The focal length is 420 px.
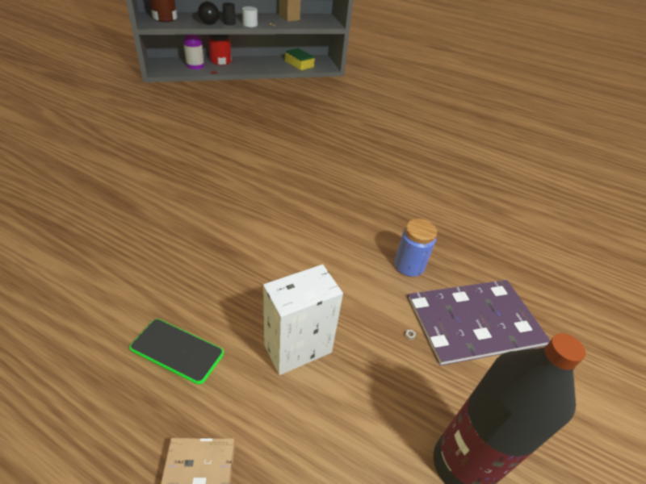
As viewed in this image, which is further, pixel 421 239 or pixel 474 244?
pixel 474 244

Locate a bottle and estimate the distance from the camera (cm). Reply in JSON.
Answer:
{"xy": [510, 413], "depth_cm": 42.7}

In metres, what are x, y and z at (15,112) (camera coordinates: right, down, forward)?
(-0.869, -0.366, 1.186)

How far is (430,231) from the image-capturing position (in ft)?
2.643

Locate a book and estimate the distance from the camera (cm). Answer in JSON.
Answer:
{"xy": [476, 321], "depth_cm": 78.1}

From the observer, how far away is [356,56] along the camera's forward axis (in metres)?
1.724

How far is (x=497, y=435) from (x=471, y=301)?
38.3 cm

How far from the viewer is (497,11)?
241.2cm

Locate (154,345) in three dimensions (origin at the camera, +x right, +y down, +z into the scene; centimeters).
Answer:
(-27.8, 17.1, 69.2)

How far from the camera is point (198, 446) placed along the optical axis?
570 millimetres

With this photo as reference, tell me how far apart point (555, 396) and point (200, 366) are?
1.643ft

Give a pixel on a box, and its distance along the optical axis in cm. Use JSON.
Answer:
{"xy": [300, 318], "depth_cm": 59.8}

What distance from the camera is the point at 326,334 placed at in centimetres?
66.8

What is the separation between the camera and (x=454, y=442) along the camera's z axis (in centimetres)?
53.9

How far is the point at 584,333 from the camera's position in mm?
798

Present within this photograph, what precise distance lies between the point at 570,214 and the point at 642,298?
0.270 m

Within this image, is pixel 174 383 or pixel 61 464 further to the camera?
pixel 174 383

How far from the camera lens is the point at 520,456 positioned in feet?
1.541

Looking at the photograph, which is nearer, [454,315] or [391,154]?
[454,315]

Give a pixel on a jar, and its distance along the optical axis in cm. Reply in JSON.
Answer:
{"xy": [415, 247], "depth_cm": 80.3}

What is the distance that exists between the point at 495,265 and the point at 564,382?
53.2 cm
